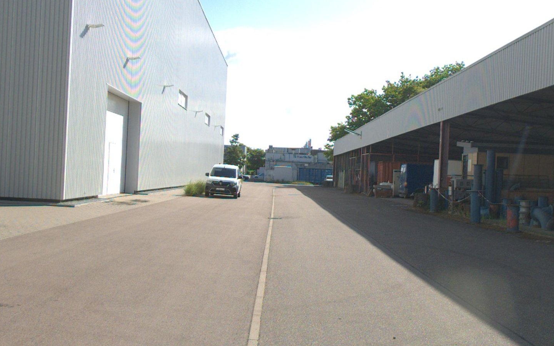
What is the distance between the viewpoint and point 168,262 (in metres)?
10.0

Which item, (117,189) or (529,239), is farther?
(117,189)

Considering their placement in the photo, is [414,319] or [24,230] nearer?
[414,319]

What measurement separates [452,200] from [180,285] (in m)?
19.5

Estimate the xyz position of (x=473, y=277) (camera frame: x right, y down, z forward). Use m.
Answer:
(3.01, 1.53, 9.44)

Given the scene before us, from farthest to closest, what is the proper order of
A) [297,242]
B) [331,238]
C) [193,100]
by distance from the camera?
[193,100] > [331,238] > [297,242]

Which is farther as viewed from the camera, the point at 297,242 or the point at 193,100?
the point at 193,100

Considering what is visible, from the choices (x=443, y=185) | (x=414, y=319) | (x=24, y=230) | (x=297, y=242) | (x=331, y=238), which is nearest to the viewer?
(x=414, y=319)

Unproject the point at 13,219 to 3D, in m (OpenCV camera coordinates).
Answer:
(-6.29, 1.07, 15.08)

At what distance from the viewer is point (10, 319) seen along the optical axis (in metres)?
5.95

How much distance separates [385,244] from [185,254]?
5076 mm

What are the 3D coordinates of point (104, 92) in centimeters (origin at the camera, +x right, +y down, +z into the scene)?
(-679, -304, 2487)

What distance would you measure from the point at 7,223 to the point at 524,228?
1389 cm

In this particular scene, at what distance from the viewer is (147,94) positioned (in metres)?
32.6

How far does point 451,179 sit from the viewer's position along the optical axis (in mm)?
27453

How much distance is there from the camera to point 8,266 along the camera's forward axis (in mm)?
8823

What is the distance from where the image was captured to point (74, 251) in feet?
34.5

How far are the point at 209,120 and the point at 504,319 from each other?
5790 centimetres

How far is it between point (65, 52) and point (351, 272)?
14.5 meters

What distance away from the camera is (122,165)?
3100cm

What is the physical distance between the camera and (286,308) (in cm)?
717

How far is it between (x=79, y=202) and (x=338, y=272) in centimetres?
1474

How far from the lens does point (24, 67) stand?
20.6 m
